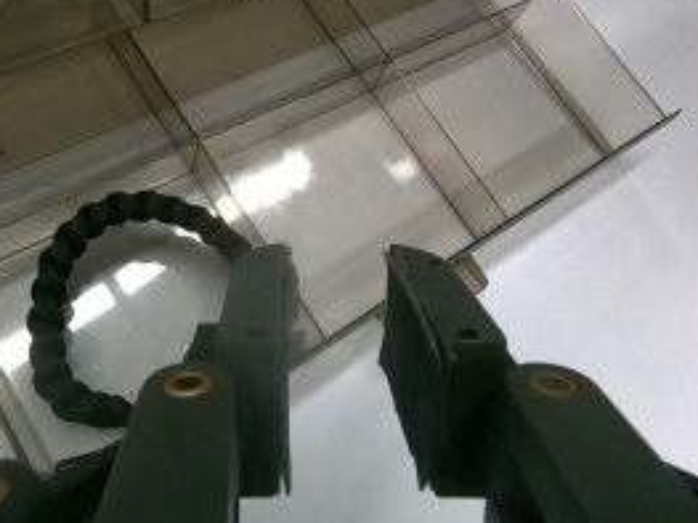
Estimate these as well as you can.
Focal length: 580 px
Tell me the distance from the viewpoint to the point at column 295, row 420. I need it in cm. Just the number.
15.8
Does the point at column 19, row 402 sit beyond the 6 cm mark from the camera?
yes
Which is the more faraway one, the point at column 149, row 444 or the point at column 540, row 272?
point at column 540, row 272
Tell me how far into the scene the point at column 311, row 165 sits, measured from the camera. I need it in cm. Just the number.
18.8
Can you tell how far the point at column 141, row 157 is from the camera? I need it in cm. Just the number.
17.0
